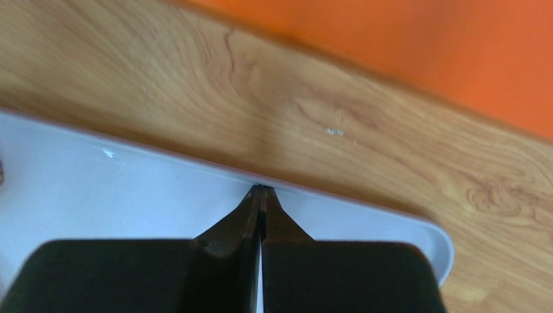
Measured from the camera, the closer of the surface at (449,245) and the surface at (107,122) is the surface at (107,122).
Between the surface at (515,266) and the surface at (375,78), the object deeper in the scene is the surface at (515,266).
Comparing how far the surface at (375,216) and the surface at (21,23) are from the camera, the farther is the surface at (375,216).
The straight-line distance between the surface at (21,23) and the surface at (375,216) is 0.194 m.
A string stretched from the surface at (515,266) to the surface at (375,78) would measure 0.183 m.
